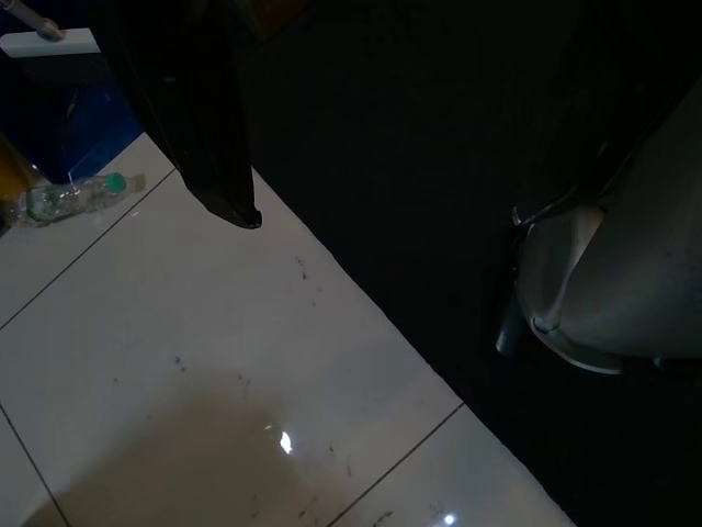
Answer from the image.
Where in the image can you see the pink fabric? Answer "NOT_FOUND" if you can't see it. NOT_FOUND
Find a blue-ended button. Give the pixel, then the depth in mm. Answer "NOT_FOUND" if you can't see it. NOT_FOUND
Locate a plastic bottle with one point. Answer "NOT_FOUND" if you can't see it. (66, 197)
